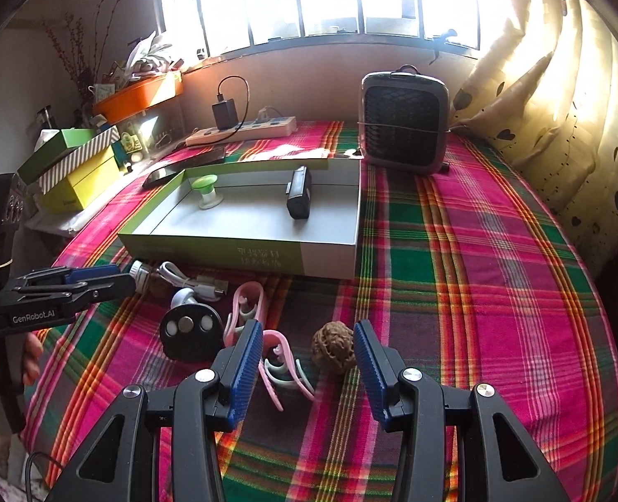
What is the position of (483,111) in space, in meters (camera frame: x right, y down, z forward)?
(0.349, -0.283, 0.365)

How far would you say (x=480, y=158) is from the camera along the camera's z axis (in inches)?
14.32

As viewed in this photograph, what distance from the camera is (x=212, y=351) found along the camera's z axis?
14.8 centimetres

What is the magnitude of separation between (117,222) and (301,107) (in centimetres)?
48.6

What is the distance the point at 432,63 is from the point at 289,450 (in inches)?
26.05

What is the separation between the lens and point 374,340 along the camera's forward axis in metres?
0.10

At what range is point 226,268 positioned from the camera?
0.21 meters

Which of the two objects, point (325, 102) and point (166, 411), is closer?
point (166, 411)

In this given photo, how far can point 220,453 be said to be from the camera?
0.10 meters

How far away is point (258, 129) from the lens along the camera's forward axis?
1.530ft

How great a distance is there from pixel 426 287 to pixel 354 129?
40.6 centimetres

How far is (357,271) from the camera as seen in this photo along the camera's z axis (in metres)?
0.20

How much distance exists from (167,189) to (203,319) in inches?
8.40

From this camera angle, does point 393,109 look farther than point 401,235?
Yes

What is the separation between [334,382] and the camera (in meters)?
0.14

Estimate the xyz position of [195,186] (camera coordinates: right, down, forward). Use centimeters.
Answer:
(-13.4, -7.8, 27.5)

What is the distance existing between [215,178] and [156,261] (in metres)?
0.12

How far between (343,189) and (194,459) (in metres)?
0.28

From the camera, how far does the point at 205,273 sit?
0.21m

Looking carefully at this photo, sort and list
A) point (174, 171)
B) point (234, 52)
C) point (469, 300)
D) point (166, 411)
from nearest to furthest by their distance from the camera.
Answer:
point (166, 411), point (469, 300), point (174, 171), point (234, 52)

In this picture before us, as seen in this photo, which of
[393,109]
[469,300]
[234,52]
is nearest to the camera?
[469,300]

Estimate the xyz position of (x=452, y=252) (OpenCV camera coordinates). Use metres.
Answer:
(0.127, 0.000, 0.201)

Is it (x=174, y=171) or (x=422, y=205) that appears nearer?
(x=422, y=205)
